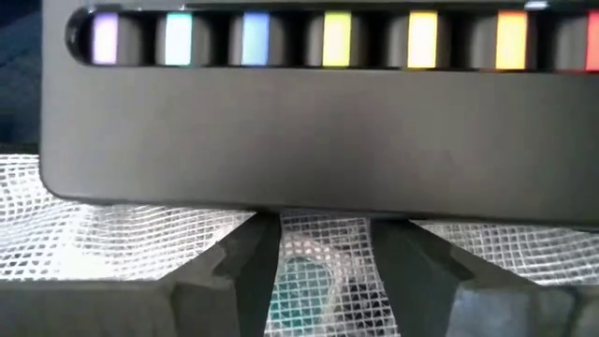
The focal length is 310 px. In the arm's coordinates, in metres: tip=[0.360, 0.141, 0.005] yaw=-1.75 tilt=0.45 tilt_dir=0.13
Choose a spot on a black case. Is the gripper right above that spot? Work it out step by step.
Black case: pixel (400, 143)
Going straight down, the gripper lands at: (328, 217)
Gap right in the image: about 0.019 m
Gap up in the image: about 0.022 m
Image right, in the arm's axes = (cos(yaw), sin(yaw)) = (cos(-1.75), sin(-1.75)) = (-0.178, -0.984)
Image up, in the arm's axes = (-sin(yaw), cos(yaw)) = (0.984, -0.178)
Move = gap right * image right + gap up * image up = 0.019 * (-0.178, -0.984) + 0.022 * (0.984, -0.178) = (0.018, -0.023) m
Target = tip + move = (0.360, 0.141) + (0.018, -0.023) = (0.378, 0.118) m
Distance to move = sqrt(0.018^2 + (-0.023)^2) = 0.029 m
Lined up (within 0.02 m)? 0.029 >= 0.02, so no
